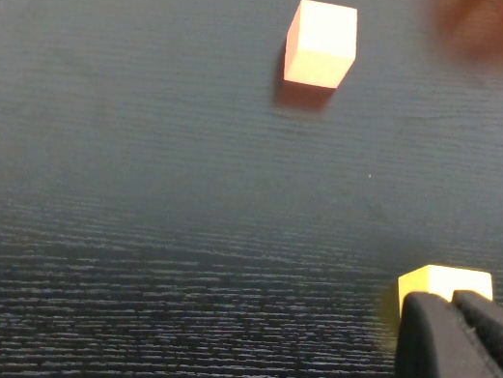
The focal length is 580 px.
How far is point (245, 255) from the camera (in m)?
0.34
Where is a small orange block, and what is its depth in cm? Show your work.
Pixel: (321, 45)
Opposite edges: (314, 85), (328, 3)
Apparent size = √((328 - 314)² + (85 - 3)²) = 83 px
Physical size ≈ 5.3 cm
Depth = focal length · physical size / apparent size = 580 · 5.3 / 83 = 37.0 cm
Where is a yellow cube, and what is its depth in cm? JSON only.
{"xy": [440, 280], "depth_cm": 32.2}
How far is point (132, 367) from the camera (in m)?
0.09
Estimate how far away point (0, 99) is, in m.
0.36
